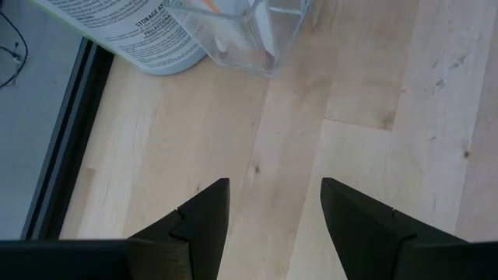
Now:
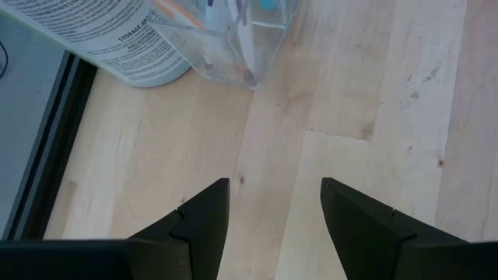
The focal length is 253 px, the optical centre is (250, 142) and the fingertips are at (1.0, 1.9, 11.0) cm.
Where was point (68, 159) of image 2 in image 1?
[86, 147]
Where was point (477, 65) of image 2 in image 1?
out of view
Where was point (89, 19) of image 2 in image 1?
[107, 3]
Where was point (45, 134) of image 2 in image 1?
[63, 126]
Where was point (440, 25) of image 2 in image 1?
[472, 8]
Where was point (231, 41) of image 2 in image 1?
[248, 27]
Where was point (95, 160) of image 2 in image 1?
[112, 148]
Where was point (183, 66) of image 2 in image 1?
[199, 53]
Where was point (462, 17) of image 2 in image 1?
out of view
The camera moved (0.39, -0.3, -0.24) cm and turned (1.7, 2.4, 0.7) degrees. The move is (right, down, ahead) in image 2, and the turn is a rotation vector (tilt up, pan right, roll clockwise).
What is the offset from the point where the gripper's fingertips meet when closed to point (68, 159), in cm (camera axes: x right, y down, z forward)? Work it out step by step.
Same point in image 1: (86, 147)
Lens distortion: small
Without the rotation = (86, 147) rotated by (-1.7, -2.4, -0.7) degrees = (70, 157)
Disparity in x = 70 - 68 = 2 px, too small to triangulate
Depth ≈ 23.4 cm
Right of the camera ≈ -17.2 cm
Down from the camera ≈ 1.6 cm
Offset = (right, down, depth) - fingertips = (-17.2, 1.6, 23.4) - (1.0, 1.9, 11.0) = (-18.2, -0.3, 12.4) cm
Would the fingertips close on that exact spot? no
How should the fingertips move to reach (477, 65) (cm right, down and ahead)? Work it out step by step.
Same point in image 1: out of view, so can't triangulate
Depth ≈ 17.2 cm
Right of the camera ≈ 15.6 cm
Down from the camera ≈ -5.3 cm
Offset = (right, down, depth) - fingertips = (15.6, -5.3, 17.2) - (1.0, 1.9, 11.0) = (14.6, -7.2, 6.2) cm
Would the fingertips close on that exact spot? no
